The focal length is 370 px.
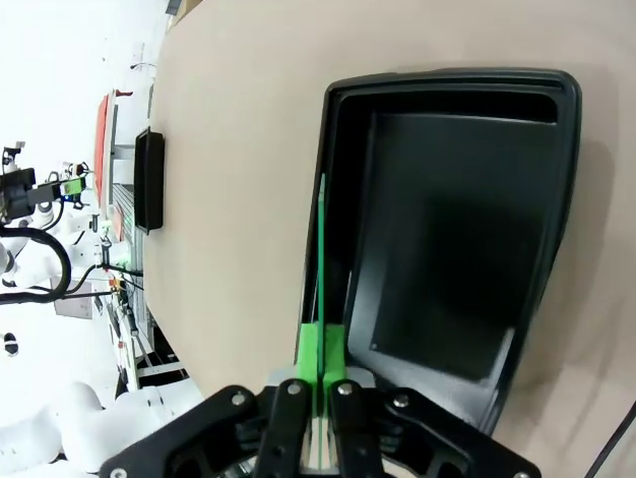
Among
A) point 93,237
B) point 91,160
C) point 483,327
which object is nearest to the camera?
point 483,327

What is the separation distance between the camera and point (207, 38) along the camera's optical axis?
0.433 m

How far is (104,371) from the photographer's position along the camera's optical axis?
284.7cm

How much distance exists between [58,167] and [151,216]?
9.143 feet

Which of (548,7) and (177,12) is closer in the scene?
(548,7)

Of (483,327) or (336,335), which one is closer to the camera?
(336,335)

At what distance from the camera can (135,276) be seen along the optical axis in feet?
5.206

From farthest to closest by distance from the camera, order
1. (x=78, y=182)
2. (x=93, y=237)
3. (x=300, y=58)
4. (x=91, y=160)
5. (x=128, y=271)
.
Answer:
(x=91, y=160), (x=93, y=237), (x=128, y=271), (x=78, y=182), (x=300, y=58)

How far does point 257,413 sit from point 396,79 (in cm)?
15.2

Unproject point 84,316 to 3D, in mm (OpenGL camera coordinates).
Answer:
(-1946, -638, -2551)

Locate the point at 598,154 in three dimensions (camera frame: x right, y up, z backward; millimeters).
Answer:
(116, 36, -115)

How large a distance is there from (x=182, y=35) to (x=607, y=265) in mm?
656

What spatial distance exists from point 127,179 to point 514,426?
10.056 feet

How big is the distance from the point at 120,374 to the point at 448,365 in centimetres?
273.4

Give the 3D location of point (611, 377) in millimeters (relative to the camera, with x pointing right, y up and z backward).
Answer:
(124, -58, -109)

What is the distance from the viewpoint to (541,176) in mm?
135

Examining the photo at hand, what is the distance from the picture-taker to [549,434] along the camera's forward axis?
12.9 centimetres

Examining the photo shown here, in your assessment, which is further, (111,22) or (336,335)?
(111,22)

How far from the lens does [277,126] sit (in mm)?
298

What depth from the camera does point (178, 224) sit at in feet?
1.722

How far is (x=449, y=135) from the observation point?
171 mm

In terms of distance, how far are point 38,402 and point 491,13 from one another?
394.1 centimetres

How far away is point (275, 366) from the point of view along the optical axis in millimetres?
319
